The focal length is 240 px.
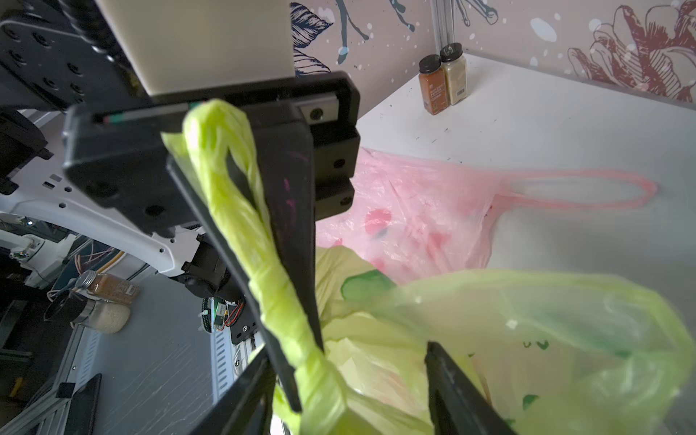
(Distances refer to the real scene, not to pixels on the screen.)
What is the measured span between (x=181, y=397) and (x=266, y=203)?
0.54 m

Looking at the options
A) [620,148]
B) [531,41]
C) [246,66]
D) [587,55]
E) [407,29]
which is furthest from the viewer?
[407,29]

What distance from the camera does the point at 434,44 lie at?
2.404ft

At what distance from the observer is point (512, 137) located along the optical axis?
0.45 metres

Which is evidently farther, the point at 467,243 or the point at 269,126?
the point at 467,243

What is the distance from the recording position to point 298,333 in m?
0.07

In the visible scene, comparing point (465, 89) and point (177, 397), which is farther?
point (465, 89)

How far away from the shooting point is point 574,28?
0.46 meters

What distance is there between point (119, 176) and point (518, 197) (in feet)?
1.51

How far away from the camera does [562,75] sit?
520 millimetres

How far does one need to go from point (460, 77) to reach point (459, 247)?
35.6cm

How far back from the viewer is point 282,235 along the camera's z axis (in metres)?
0.08

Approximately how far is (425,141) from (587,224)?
30.4cm

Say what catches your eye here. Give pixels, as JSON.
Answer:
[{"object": "yellow-green bag", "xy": [565, 338]}]

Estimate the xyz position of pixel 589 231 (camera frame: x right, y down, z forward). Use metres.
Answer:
(0.320, 0.020, 0.324)

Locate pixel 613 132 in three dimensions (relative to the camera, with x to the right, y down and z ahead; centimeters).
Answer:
(41.5, -12.2, 38.3)

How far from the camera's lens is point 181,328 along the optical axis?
1.714 feet

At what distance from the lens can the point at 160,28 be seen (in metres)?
0.07
